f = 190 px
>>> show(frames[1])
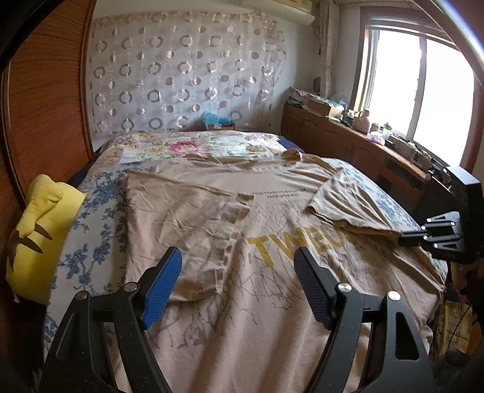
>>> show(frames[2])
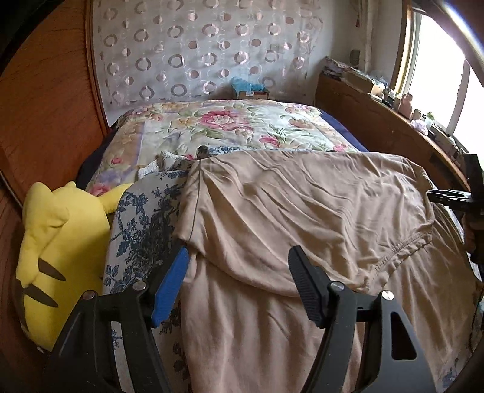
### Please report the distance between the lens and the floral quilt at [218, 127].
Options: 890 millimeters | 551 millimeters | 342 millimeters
890 millimeters

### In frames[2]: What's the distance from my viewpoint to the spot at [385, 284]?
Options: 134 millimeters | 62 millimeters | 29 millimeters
134 millimeters

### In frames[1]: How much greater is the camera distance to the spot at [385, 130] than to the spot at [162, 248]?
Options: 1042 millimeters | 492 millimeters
1042 millimeters

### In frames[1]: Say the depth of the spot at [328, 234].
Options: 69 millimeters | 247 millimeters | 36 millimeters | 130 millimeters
247 millimeters

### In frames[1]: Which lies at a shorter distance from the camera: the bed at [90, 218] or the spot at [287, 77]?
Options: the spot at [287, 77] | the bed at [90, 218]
the bed at [90, 218]

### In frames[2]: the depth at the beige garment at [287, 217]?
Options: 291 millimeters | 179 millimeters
179 millimeters

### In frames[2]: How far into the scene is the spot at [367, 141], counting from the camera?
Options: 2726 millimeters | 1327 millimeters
1327 millimeters

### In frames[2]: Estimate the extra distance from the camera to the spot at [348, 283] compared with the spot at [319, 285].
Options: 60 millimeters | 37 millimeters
60 millimeters

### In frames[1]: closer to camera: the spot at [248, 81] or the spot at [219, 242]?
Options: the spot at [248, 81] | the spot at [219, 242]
the spot at [219, 242]

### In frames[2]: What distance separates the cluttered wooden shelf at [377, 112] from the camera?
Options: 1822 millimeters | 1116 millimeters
1116 millimeters

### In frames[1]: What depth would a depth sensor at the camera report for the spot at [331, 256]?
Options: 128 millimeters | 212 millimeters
212 millimeters

